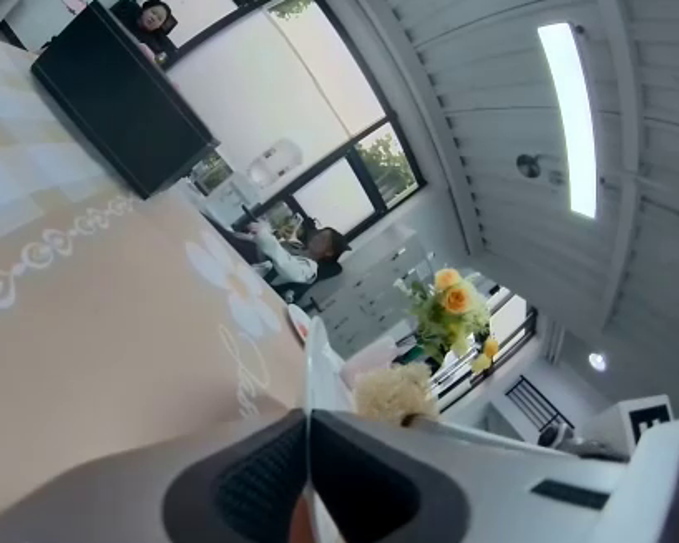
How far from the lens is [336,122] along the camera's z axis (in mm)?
2401

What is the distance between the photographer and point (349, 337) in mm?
2599

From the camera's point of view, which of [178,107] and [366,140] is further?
[366,140]

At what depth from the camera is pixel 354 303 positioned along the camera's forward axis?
245.4 cm

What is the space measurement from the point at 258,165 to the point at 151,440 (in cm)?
211.1

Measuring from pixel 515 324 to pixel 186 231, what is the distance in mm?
4694

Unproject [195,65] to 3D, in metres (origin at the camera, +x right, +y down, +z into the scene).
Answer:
(-1.241, -1.909, 1.698)

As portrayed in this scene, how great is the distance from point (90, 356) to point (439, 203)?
311.4 cm

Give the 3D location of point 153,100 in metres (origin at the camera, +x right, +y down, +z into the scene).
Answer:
(-0.168, -0.165, 0.173)

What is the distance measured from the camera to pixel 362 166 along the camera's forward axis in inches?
104.99

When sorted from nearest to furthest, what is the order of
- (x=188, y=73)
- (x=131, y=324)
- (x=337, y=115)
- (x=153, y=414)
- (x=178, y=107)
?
(x=153, y=414) → (x=131, y=324) → (x=178, y=107) → (x=188, y=73) → (x=337, y=115)

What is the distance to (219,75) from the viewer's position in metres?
1.82

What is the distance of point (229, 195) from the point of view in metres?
1.81

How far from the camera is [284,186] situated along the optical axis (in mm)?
2455

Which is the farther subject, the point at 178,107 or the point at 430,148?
the point at 430,148

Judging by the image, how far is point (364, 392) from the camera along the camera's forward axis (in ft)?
0.47

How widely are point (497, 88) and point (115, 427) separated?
104.02 inches

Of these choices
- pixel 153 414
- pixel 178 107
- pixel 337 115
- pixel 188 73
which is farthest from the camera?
pixel 337 115

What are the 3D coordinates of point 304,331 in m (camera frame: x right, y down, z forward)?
(-0.061, 0.106, 0.431)

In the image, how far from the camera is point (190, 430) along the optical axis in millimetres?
98

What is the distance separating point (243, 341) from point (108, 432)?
159 mm

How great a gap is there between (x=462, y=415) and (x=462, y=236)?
2.73m

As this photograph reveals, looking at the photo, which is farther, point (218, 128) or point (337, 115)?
point (337, 115)
